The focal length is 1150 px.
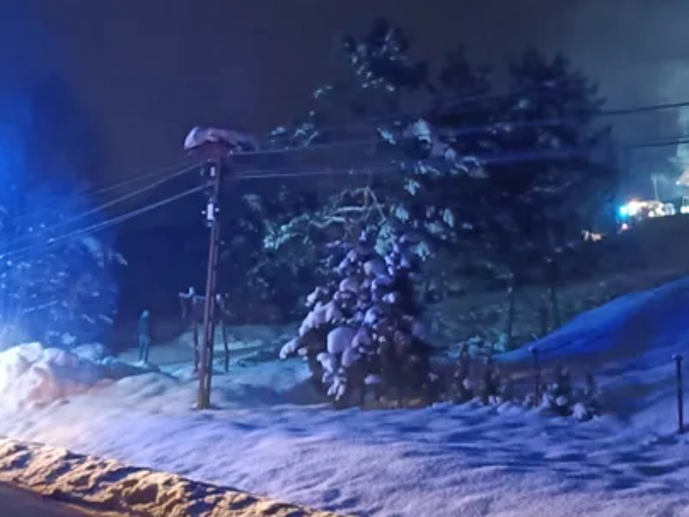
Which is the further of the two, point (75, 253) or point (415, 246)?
point (75, 253)

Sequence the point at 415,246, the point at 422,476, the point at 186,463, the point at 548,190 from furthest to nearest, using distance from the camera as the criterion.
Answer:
the point at 548,190, the point at 415,246, the point at 186,463, the point at 422,476

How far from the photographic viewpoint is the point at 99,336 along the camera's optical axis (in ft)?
145

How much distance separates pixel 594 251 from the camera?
42.8 meters

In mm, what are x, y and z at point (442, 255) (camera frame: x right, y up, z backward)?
(2894, 122, -35251)

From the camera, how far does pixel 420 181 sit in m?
25.7

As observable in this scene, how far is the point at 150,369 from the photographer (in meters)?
27.8

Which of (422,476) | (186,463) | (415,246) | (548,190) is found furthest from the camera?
(548,190)

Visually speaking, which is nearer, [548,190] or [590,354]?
[590,354]

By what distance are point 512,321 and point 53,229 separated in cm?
1684

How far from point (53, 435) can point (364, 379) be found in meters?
5.96

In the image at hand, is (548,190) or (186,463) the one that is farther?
(548,190)

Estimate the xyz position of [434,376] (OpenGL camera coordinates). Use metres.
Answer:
(1.68, -2.25, -22.64)

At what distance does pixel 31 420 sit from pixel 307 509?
38.5 feet

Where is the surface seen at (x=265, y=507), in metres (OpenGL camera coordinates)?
(-0.90, -2.75, -12.92)

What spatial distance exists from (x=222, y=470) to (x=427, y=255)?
926 cm

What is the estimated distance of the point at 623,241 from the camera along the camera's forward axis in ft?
161

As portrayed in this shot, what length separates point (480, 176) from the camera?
26866mm

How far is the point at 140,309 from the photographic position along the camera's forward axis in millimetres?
51282

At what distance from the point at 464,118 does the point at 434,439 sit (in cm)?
1458

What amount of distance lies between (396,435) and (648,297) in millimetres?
14691

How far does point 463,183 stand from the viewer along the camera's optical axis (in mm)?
32667

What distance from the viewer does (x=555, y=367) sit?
77.8ft
